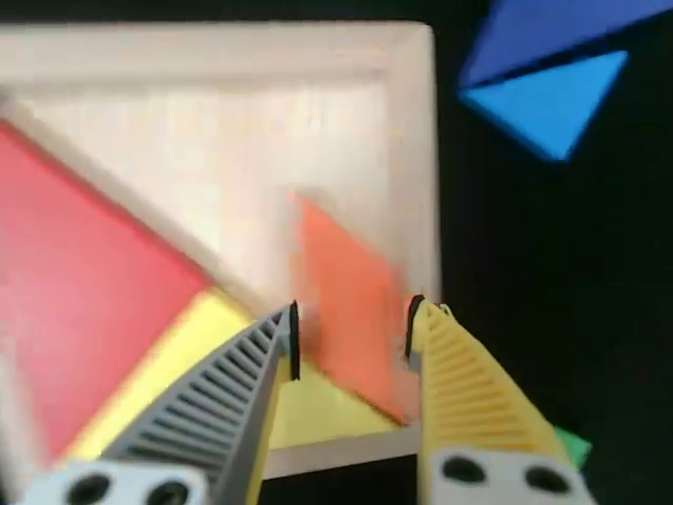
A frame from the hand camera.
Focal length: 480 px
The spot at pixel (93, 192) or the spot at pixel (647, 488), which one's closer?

The spot at pixel (93, 192)

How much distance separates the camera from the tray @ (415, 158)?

0.136 meters

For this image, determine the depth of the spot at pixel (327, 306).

0.141 meters

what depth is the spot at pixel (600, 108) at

0.141 meters

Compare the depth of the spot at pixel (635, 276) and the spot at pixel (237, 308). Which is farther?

The spot at pixel (635, 276)

